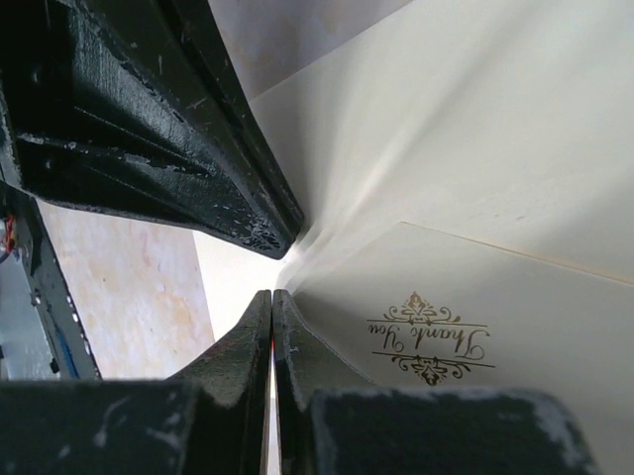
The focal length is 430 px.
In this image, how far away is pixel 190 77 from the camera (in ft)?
0.33

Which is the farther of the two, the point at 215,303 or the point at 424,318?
the point at 215,303

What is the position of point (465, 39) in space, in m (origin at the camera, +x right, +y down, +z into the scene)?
(0.032, -0.043, 0.095)

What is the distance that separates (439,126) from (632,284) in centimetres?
5.0

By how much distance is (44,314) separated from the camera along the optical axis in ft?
1.43

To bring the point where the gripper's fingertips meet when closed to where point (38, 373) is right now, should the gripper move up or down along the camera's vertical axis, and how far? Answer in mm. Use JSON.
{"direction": "down", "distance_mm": 154}

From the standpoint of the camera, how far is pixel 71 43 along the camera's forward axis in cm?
9.5

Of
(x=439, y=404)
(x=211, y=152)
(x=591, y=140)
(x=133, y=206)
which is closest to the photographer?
(x=439, y=404)

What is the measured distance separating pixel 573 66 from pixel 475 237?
0.126 feet

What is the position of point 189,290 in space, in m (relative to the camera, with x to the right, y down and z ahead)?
(-0.063, 0.026, 0.206)

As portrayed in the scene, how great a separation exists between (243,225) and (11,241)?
0.49 metres

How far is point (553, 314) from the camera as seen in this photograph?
92 millimetres

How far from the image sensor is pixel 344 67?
0.12 m

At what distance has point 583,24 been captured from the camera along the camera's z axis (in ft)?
0.27

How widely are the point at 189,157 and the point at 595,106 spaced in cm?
9.1

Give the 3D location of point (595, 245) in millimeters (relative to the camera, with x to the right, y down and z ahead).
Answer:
(53, 2, 85)

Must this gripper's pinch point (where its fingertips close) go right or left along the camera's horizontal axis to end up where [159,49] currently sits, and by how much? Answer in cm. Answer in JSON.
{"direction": "left", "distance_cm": 1.9}

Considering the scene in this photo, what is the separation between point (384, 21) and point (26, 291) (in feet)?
1.80

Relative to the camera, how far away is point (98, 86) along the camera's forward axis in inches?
4.05

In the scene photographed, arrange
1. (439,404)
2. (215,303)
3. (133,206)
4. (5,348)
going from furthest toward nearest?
1. (5,348)
2. (215,303)
3. (133,206)
4. (439,404)

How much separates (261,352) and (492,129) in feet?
0.23

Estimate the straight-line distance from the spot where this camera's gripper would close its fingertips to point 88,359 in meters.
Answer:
0.29

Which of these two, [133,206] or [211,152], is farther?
[133,206]

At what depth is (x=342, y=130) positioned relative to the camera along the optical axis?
0.404 feet

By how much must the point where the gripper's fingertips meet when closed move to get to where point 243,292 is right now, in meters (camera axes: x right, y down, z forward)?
(-0.015, 0.001, 0.023)

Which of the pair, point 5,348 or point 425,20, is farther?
point 5,348

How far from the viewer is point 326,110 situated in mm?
126
